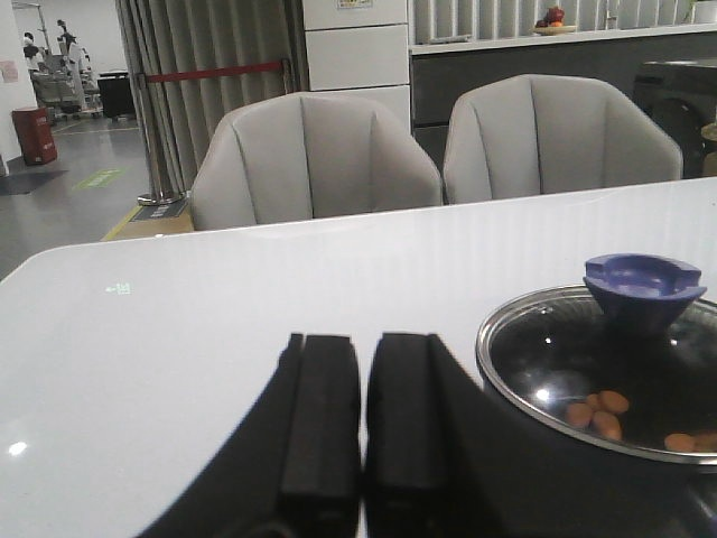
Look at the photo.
* **far object pixel (x=368, y=421) vs pixel (x=493, y=232):** pixel (x=493, y=232)
* **depth to pixel (x=178, y=368):** 497 mm
* **lens-to-pixel (x=599, y=117) distance:** 1164 mm
* **nearer item, pixel (x=578, y=118) vs pixel (x=588, y=215):** pixel (x=588, y=215)
* **pixel (x=579, y=517) range from camera:** 62 mm
